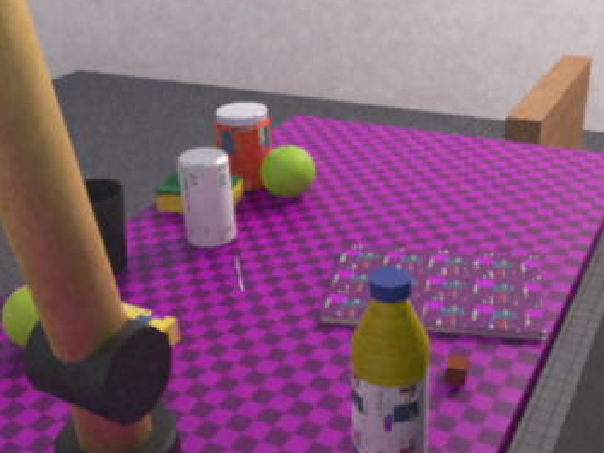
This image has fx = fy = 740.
1. Report the point-to-point distance between the bottle at 390,390 and the can at 207,197.
Around 0.474 m.
2. Report the point-to-point distance between the jar at 245,141 and the point at 346,269.
Around 0.304 m.
3. Report the point-to-point distance between the point at 88,334 and the point at 305,154.
Around 0.606 m.
4. Report the point-to-point distance between the point at 122,414 and the point at 64,141.
Around 0.217 m.
5. Report the point-to-point distance between the point at 387,448 and the point at 473,426.
Around 0.129 m.
